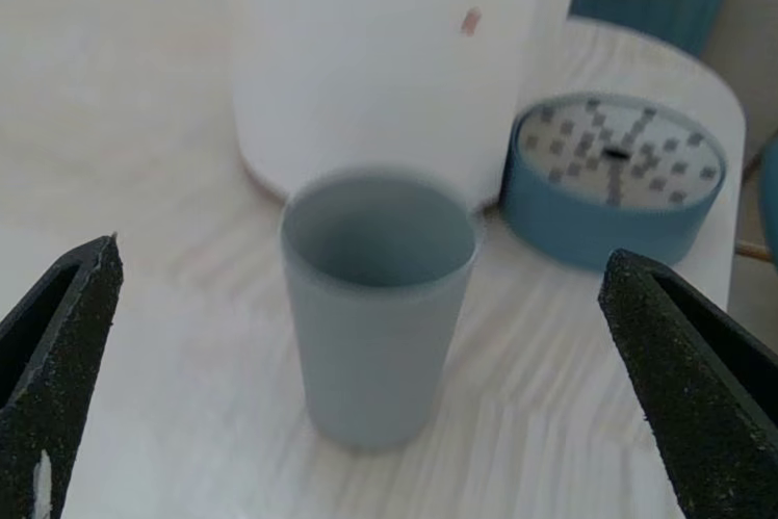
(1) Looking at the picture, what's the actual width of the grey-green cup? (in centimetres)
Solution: 6.9
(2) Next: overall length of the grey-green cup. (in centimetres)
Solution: 13.0
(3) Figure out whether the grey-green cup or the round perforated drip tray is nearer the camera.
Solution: grey-green cup
